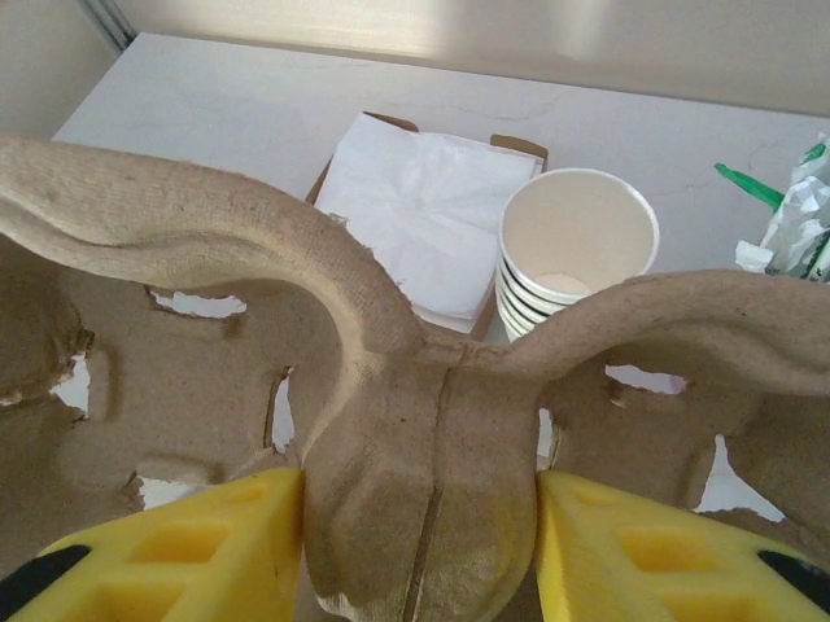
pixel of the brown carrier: (196, 248)
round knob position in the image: No round knob in view.
